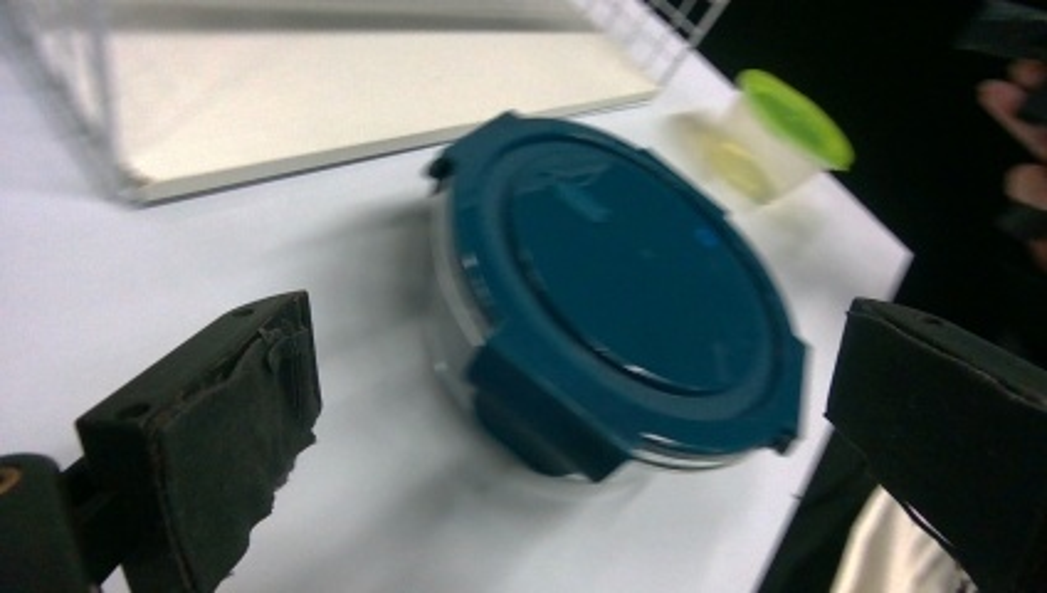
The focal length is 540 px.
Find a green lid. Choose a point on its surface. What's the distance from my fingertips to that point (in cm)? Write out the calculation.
Where the fingertips would meet: pixel (569, 332), depth: about 11.4 cm
Green lid: pixel (793, 117), depth: about 43.4 cm
Ahead = object depth - fingertip depth = 43.4 - 11.4 = 32.0 cm
Right of the fingertips: about 21.0 cm
Down from the fingertips: about -15.4 cm
Total distance = sqrt(ahead^2 + right^2 + down^2) = sqrt(32.0^2 + 21.0^2 + (-15.4)^2) = 41.3 cm
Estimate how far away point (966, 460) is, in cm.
6.7
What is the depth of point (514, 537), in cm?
18.3
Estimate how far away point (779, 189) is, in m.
0.421
